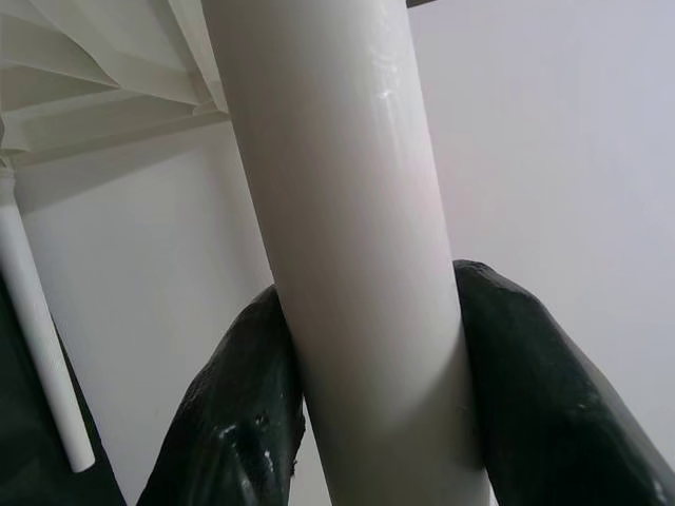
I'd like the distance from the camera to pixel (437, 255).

~6.9 cm

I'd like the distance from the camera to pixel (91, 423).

~58.0 cm

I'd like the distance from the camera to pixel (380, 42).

~6.3 cm

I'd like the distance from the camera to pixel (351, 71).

~6.1 cm

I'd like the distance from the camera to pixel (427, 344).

~6.7 cm

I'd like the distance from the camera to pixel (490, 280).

~7.3 cm

